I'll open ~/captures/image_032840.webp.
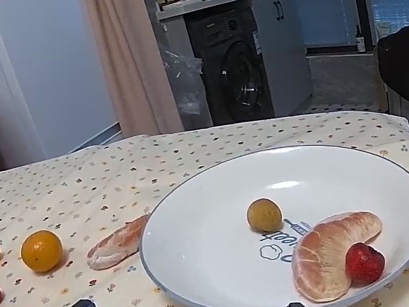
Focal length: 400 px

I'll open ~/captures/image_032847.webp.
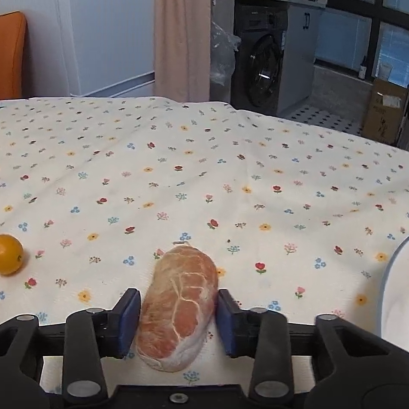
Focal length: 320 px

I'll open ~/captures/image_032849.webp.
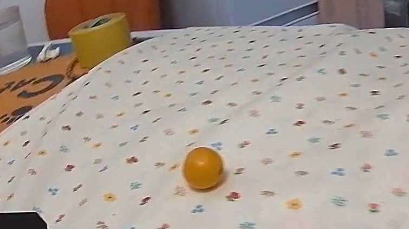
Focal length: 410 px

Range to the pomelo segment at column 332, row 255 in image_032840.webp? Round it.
About 10 inches.
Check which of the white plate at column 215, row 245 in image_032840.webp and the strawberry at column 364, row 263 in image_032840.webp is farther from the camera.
I think the white plate.
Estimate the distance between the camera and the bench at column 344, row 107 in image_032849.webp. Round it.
The depth is 12 inches.
